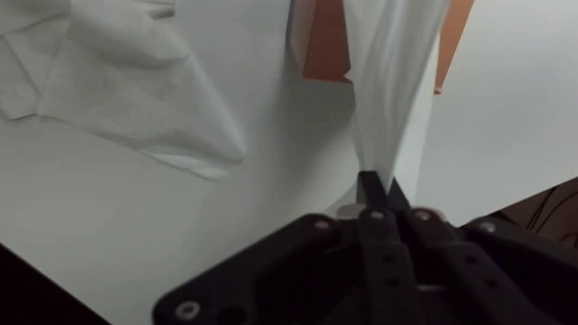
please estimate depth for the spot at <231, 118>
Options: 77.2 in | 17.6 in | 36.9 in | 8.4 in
17.6 in
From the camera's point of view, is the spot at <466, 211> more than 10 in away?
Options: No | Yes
Yes
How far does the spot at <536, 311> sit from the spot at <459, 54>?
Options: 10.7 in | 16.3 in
16.3 in
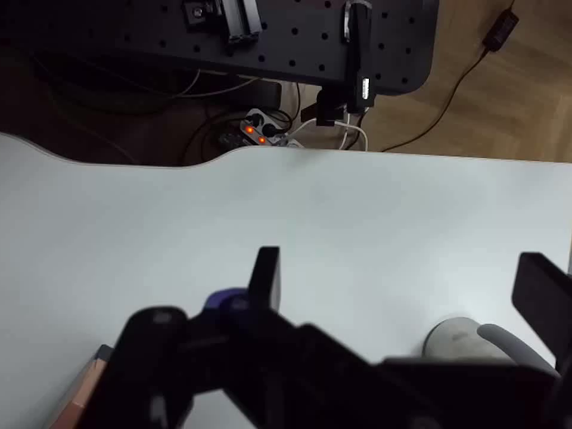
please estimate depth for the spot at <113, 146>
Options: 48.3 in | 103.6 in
48.3 in
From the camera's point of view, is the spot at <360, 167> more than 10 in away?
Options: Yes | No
Yes
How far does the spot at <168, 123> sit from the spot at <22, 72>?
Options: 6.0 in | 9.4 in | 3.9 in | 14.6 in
14.6 in
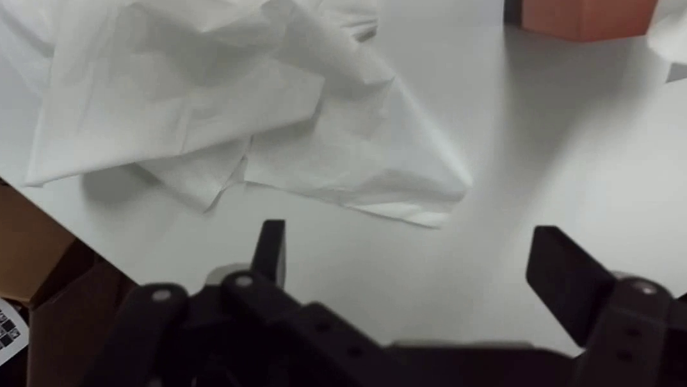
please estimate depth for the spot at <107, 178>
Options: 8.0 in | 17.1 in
17.1 in
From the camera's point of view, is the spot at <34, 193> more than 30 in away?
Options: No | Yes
No
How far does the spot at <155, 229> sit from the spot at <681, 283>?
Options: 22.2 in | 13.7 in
22.2 in
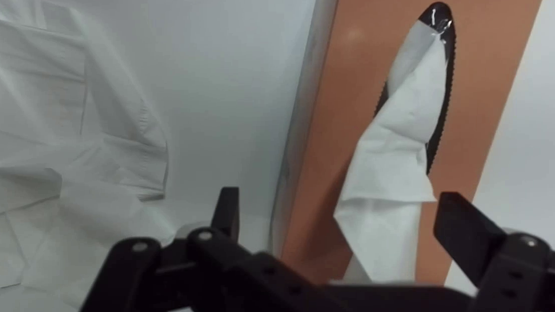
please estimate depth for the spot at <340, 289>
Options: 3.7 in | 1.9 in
3.7 in
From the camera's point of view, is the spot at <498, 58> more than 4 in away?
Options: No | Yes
Yes
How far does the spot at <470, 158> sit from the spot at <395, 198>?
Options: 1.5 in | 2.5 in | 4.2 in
2.5 in
